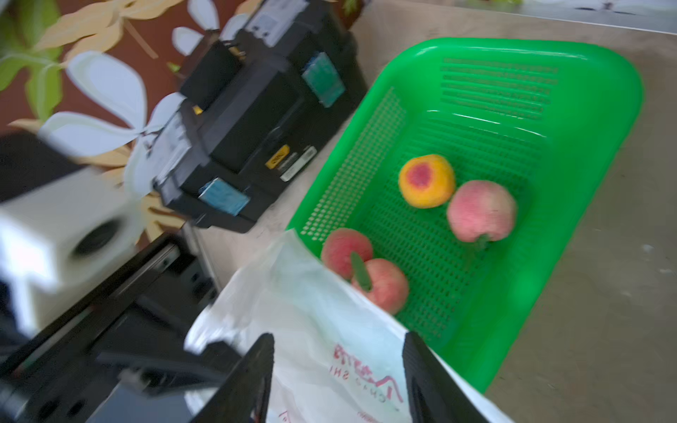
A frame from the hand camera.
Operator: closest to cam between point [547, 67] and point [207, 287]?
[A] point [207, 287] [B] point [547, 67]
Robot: [A]
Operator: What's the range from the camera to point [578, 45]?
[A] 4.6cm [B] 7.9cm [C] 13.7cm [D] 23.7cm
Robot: [D]
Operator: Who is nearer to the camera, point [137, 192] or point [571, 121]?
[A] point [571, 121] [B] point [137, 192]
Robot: [A]
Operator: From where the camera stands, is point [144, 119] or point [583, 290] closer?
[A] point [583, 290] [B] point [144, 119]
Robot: [A]
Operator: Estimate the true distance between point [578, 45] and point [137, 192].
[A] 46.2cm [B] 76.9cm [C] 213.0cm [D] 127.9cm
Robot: [B]
